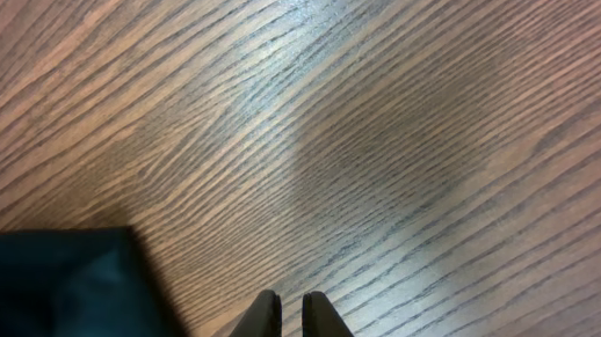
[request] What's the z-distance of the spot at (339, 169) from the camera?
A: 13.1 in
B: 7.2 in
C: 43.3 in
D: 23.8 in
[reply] B
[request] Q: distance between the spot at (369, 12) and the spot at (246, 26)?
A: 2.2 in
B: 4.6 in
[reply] A
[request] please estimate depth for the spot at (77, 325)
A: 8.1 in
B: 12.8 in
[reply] A
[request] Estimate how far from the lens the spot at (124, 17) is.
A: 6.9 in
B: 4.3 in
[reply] A
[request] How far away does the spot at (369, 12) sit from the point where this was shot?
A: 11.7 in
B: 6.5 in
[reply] B
